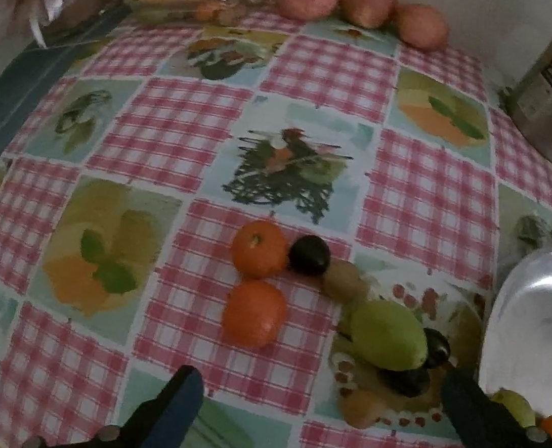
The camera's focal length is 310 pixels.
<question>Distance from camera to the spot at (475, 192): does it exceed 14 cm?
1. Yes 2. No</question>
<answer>1</answer>
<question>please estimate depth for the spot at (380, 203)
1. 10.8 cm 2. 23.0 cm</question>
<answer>2</answer>
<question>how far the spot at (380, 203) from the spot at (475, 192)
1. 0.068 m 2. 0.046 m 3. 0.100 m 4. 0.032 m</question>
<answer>3</answer>
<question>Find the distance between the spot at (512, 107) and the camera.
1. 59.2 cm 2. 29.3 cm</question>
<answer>2</answer>
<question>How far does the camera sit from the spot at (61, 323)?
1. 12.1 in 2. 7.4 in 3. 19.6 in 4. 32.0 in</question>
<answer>2</answer>
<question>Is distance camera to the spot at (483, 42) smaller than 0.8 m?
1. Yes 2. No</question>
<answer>1</answer>
